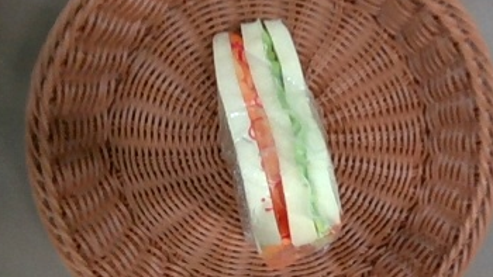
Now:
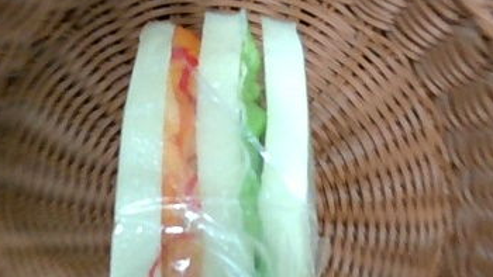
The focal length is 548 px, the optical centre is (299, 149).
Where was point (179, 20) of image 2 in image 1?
[219, 19]
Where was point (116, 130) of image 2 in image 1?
[192, 98]
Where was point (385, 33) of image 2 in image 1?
[353, 1]
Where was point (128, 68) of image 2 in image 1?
[192, 57]
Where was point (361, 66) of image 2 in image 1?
[341, 27]
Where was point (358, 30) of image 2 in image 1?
[335, 3]
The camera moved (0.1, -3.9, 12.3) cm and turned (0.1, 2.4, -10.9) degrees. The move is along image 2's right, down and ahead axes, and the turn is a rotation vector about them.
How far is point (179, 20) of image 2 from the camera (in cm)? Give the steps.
Same point in image 1: (219, 19)
Lens distortion: small
Without the rotation = (219, 19) rotated by (-0.1, -2.4, 10.9) degrees = (222, 4)
Shift in x = 222 - 179 = 43 px
Pixels from centre = 222 - 299 = -77 px
Depth = (focal length * move right - pixels from centre * move ahead) / shift = (548 * 0.1 - (-77) * 12.3) / 43 = (54.8 - (-947.1)) / 43 = 1001.9 / 43 = 23.3 cm
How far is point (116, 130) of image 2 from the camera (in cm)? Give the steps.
Same point in image 1: (192, 98)
Lens distortion: small
Without the rotation = (192, 98) rotated by (-0.1, -2.4, 10.9) degrees = (180, 77)
Shift in x = 180 - 116 = 64 px
Pixels from centre = 180 - 299 = -119 px
Depth = (focal length * move right - pixels from centre * move ahead) / shift = (548 * 0.1 - (-119) * 12.3) / 64 = (54.8 - (-1463.7)) / 64 = 1518.5 / 64 = 23.7 cm
